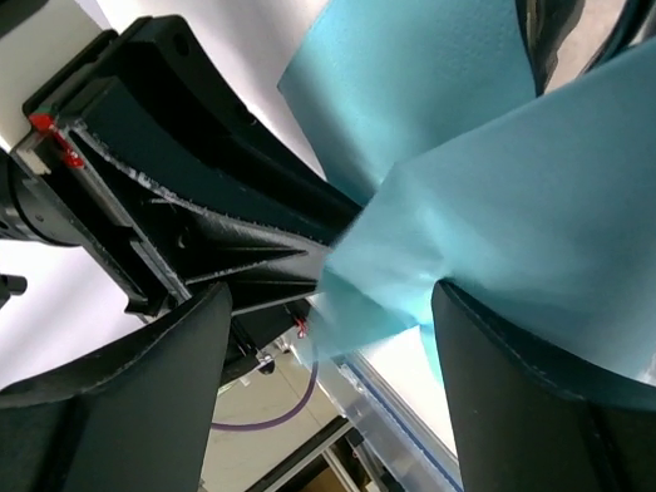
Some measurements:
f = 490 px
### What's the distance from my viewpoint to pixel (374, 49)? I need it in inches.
5.3 inches.

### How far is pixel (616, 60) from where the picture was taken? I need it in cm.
Close to 7.4 centimetres.

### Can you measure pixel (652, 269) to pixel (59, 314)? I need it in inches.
Looks like 32.2 inches.

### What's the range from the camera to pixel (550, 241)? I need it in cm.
Maybe 10.0 centimetres.

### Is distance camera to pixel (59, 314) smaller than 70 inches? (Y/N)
Y

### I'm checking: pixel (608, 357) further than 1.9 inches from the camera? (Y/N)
Y

